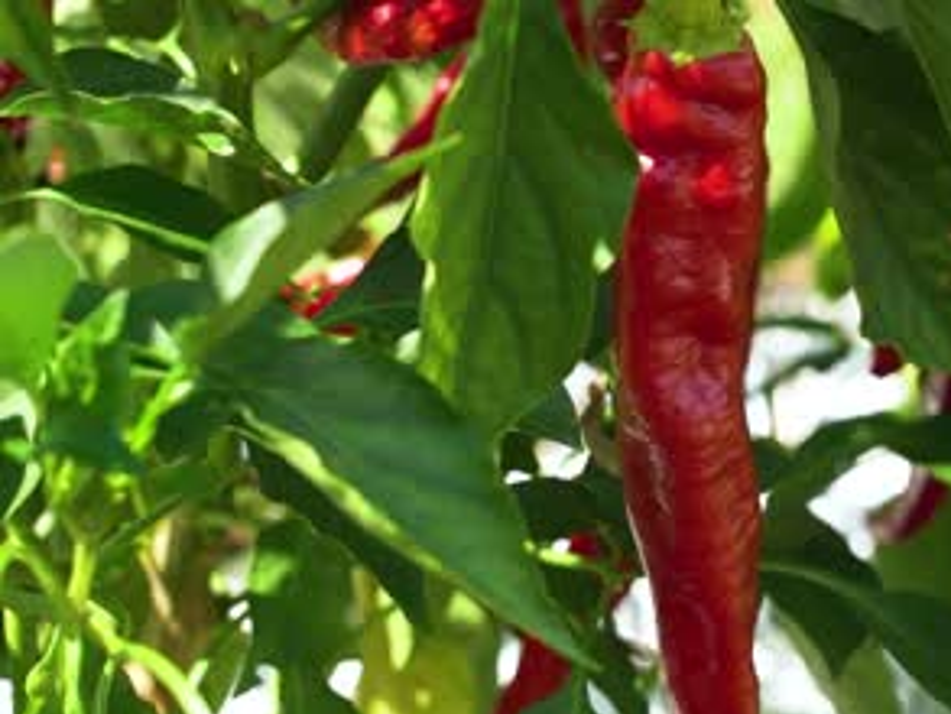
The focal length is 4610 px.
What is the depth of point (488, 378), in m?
0.885
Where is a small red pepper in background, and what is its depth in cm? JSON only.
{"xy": [530, 679], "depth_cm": 114.2}
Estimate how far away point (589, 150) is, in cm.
89.2
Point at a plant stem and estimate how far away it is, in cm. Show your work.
Location: (339, 118)
Opposite edges: (306, 180), (371, 66)
Span in the image = √((371 - 306)² + (180 - 66)²) = 131 px
Real span ≈ 3.0 cm
Distance = focal length · real span / span in the image = 4610 · 3.0 / 131 = 105.6 cm
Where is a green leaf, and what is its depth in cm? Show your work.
Location: (394, 465)
Opposite edges: (235, 339), (582, 653)
Span in the image = √((582 - 235)² + (653 - 339)²) = 468 px
Real span ≈ 8.4 cm
Distance = focal length · real span / span in the image = 4610 · 8.4 / 468 = 82.7 cm
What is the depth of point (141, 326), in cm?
84.8
